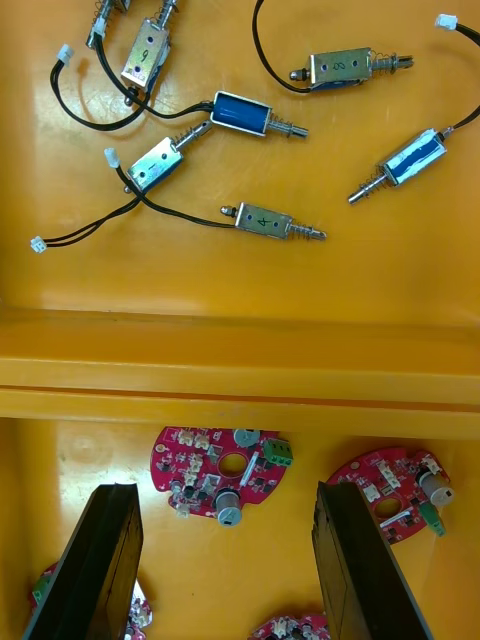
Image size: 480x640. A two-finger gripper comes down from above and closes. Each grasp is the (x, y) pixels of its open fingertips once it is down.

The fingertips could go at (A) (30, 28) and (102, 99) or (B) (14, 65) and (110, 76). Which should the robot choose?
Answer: A

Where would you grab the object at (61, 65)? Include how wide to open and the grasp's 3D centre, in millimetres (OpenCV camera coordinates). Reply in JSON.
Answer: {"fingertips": [[49, 47], [83, 84]], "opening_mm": 24, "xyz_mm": [-87, -130, 206]}

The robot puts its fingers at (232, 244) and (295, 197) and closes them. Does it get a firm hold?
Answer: Yes

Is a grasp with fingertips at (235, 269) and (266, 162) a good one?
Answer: Yes

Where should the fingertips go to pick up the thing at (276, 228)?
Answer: [[271, 256], [290, 195]]

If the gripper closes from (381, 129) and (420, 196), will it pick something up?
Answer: Yes

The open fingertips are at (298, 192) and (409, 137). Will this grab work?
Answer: No

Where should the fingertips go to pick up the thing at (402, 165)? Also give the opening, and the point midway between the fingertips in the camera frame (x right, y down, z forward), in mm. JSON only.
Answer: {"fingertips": [[373, 142], [407, 199]], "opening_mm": 37, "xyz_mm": [89, -77, 217]}

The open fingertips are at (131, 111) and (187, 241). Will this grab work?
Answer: Yes

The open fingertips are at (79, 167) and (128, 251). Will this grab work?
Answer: No

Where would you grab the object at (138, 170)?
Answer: [[137, 133], [184, 220]]

